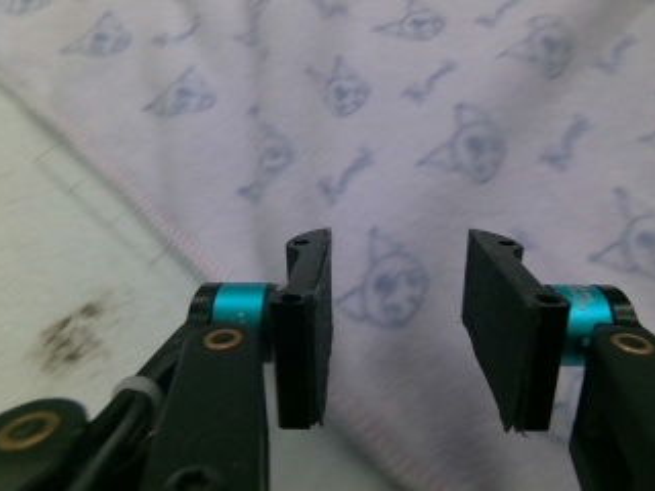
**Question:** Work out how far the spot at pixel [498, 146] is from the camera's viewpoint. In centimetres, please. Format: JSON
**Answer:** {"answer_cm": 15.1}

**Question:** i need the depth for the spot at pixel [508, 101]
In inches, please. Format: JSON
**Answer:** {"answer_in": 6.4}

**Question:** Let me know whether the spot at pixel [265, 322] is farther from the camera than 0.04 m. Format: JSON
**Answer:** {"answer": true}

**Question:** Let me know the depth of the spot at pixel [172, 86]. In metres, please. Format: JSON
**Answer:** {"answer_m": 0.184}

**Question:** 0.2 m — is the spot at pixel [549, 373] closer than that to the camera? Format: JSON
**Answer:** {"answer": true}

